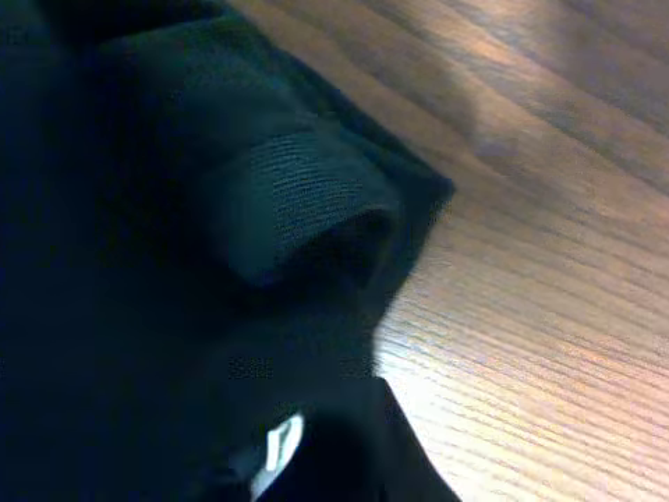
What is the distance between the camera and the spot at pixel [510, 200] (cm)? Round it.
14 cm
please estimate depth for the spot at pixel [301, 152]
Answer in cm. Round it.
12 cm
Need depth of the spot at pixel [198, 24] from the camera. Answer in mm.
135 mm
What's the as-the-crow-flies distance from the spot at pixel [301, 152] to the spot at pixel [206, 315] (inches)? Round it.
2 in
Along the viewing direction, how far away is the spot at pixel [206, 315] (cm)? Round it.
12 cm
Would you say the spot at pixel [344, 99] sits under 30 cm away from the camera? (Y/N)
Y
